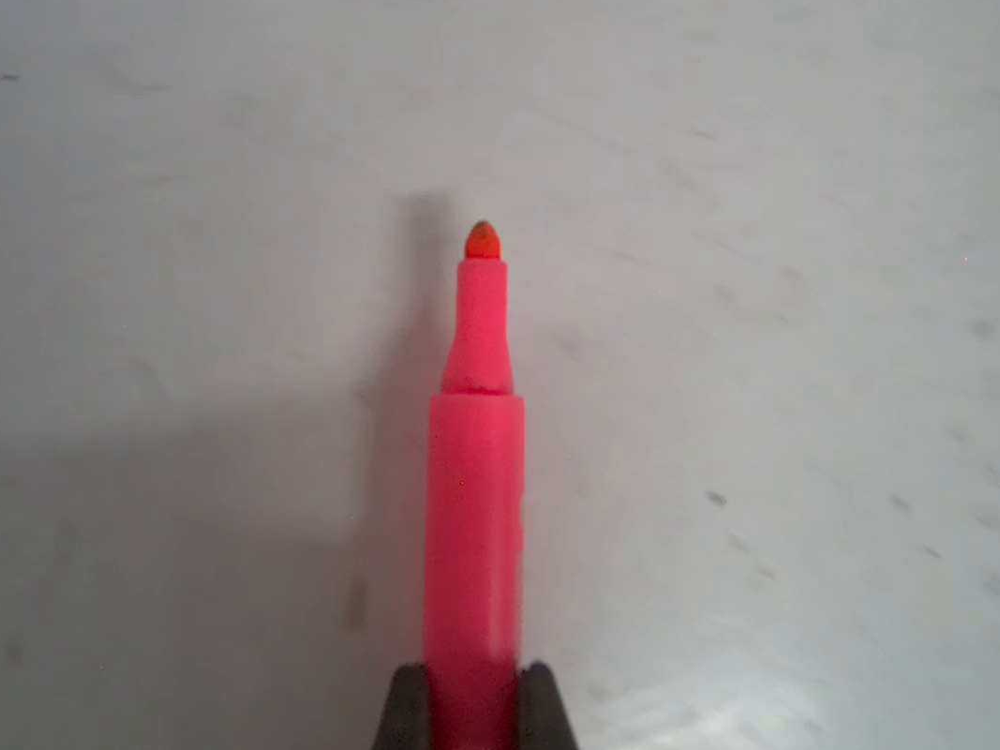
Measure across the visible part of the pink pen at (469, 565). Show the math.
Actual size ≈ 1.4 cm
Edges: (425, 565), (519, 567)
Size in pixels = √((519 - 425)² + (567 - 565)²) = 94 px
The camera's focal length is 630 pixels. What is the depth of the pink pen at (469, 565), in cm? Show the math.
Distance from the camera = focal length · actual size / size in pixels = 630 · 1.4 / 94 = 9.4 cm
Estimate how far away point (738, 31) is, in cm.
13.3
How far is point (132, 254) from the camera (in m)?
0.107
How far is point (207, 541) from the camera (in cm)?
10.3
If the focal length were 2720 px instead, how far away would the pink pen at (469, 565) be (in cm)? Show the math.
Distance from the camera = focal length · actual size / size in pixels = 2720 · 1.4 / 94 = 40.5 cm
